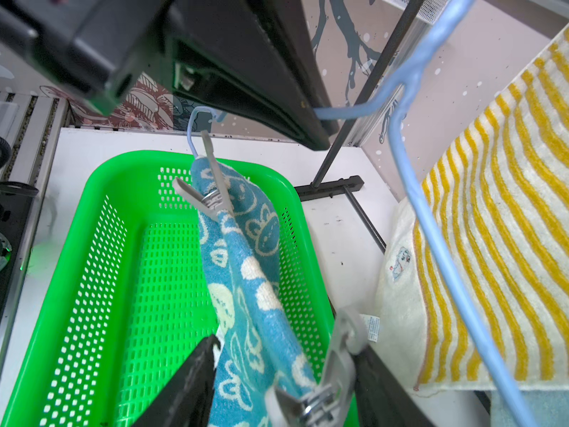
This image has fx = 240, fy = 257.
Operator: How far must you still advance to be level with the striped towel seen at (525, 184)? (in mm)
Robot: 138
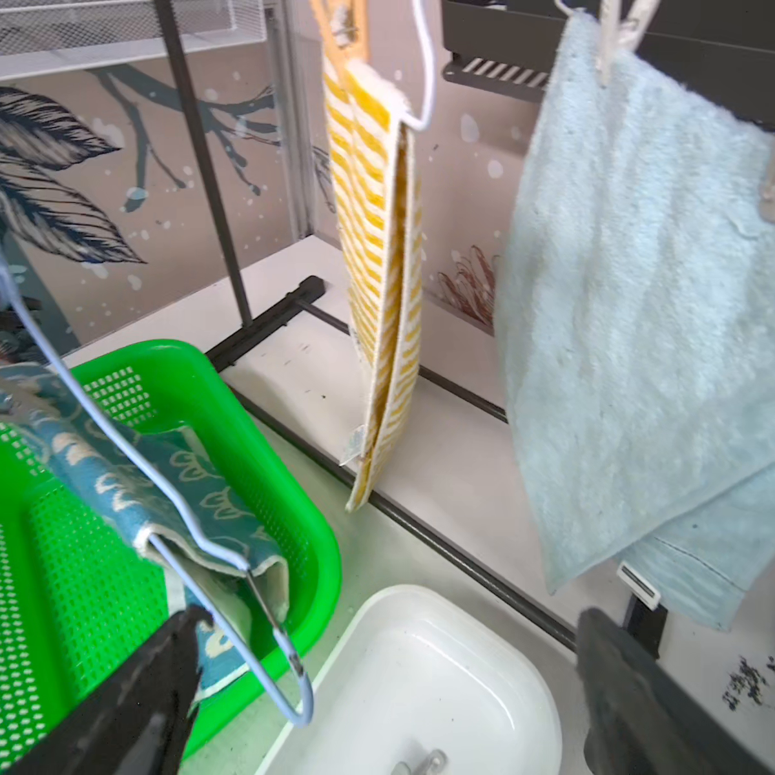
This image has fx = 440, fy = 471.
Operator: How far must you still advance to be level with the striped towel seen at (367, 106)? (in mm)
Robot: 178
